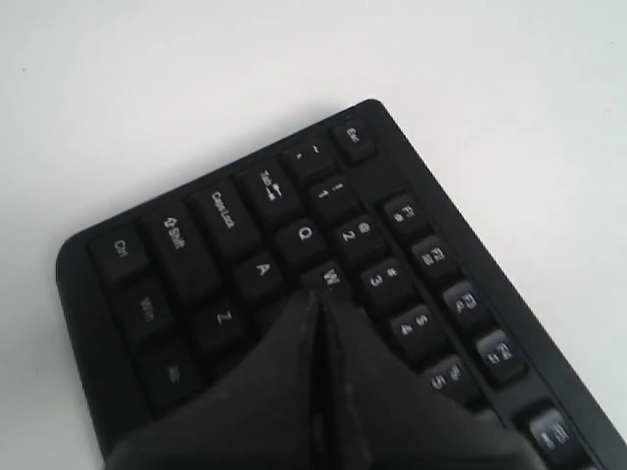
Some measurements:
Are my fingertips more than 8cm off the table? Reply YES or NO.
NO
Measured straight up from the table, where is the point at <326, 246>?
1.9cm
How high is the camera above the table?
18.2cm
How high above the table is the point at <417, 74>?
0.0cm
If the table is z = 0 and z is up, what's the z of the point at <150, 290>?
1.9cm
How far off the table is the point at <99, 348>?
1.5cm
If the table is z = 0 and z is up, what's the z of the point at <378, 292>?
2.2cm
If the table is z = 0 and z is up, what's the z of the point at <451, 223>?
2.0cm
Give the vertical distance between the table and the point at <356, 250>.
2.2cm
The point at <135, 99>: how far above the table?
0.0cm
